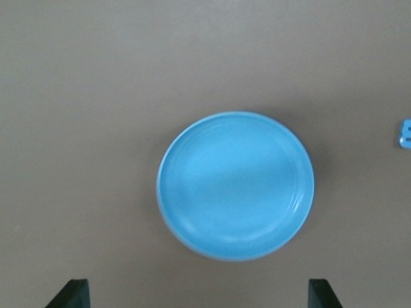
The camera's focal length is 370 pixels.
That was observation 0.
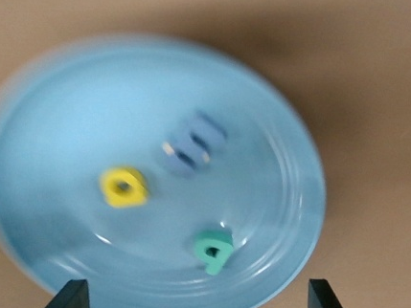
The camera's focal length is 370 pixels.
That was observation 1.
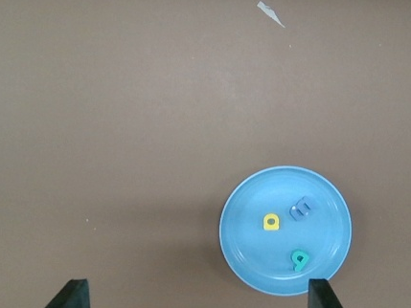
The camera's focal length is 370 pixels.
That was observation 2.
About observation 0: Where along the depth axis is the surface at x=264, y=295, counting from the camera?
52.8 centimeters from the camera.
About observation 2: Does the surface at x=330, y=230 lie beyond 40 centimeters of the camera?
Yes
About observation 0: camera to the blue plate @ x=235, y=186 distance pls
I'd say 48.6 centimeters.
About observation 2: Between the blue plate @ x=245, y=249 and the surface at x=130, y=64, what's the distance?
33.6 centimeters
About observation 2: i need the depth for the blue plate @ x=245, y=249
I'd say 57.2 centimeters.
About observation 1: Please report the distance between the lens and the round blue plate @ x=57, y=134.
Maybe 22.3 centimeters.
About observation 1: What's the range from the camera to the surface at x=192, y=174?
About 22.8 centimeters.
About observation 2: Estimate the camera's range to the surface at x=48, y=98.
I'd estimate 58.9 centimeters.
